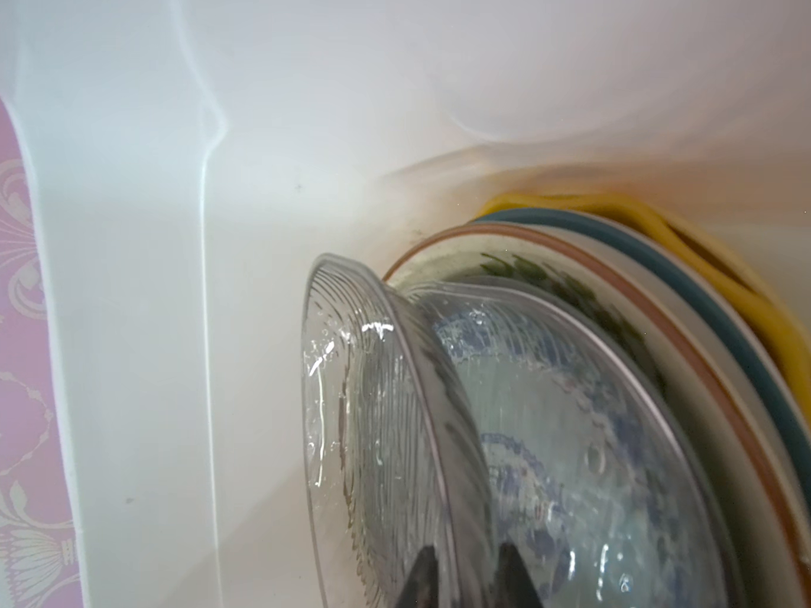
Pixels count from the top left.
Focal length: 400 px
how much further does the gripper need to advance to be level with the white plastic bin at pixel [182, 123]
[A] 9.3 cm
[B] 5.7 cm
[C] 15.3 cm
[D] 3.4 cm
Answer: [A] 9.3 cm
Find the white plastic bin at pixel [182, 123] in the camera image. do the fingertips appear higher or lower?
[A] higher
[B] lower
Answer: [B] lower
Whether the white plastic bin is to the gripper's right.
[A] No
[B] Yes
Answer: [A] No
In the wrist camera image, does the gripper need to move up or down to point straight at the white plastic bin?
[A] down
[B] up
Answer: [B] up
